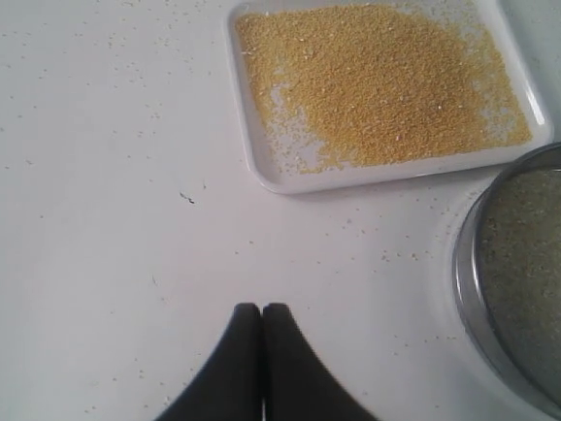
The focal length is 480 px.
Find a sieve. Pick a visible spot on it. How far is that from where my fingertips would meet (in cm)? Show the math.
Where the fingertips would meet: pixel (261, 338), depth: about 12.0 cm
Sieve: pixel (517, 334), depth: about 34.0 cm
Forward = object depth - fingertip depth = 34.0 - 12.0 = 22.0 cm
Right of the fingertips: about 18.4 cm
Down from the fingertips: about 5.5 cm
Straight-line distance = sqrt(forward^2 + right^2 + down^2) = sqrt(22.0^2 + 18.4^2 + 5.5^2) = 29.2 cm
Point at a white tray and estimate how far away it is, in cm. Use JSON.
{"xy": [284, 181], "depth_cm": 37.9}
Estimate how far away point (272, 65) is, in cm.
41.6
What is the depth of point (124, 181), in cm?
37.6
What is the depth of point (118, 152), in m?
0.385
